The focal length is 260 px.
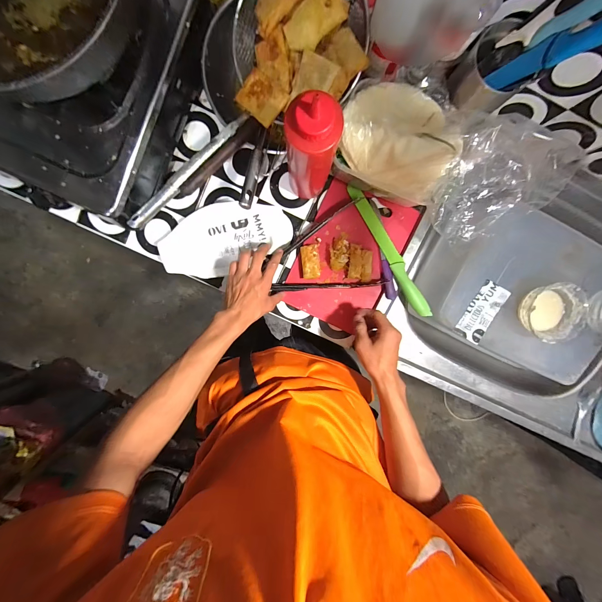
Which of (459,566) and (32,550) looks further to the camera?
(459,566)

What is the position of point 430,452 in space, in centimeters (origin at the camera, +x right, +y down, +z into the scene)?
(71.9, 84.3, 143.5)

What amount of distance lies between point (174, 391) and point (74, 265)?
128.3 cm

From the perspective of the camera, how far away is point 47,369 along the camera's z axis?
1.211 metres

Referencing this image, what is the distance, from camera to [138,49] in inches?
13.97

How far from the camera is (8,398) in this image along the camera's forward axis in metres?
1.045

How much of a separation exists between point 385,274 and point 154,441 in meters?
0.455

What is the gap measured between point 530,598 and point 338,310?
0.407 metres

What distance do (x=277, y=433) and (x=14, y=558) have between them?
21.7cm

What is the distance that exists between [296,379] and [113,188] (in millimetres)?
395

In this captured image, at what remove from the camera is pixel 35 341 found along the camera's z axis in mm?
1248

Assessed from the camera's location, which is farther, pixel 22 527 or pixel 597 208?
pixel 597 208

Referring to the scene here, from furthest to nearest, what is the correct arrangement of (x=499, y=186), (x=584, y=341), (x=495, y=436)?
(x=495, y=436), (x=584, y=341), (x=499, y=186)

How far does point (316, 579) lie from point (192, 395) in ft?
0.840

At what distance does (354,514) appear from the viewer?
0.238m

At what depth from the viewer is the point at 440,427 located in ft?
4.668

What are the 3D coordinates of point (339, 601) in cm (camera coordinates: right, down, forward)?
(2.4, 19.1, 16.4)

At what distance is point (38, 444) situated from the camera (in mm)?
902

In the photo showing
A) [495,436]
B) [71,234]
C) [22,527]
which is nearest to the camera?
[22,527]

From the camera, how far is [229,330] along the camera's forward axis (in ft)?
1.339

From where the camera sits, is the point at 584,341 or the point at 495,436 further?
the point at 495,436

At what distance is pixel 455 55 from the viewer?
339mm

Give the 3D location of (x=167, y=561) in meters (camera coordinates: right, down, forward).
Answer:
(-0.099, 0.193, 0.192)
